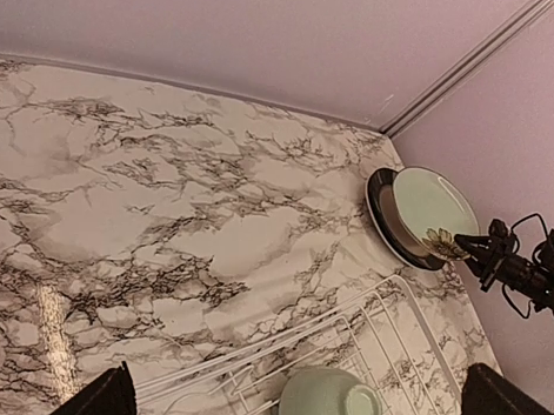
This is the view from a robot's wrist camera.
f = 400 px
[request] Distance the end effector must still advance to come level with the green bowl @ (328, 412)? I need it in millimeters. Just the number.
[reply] 153
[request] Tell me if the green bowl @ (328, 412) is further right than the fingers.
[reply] yes
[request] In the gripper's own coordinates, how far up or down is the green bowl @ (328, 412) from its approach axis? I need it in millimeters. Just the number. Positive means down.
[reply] 244
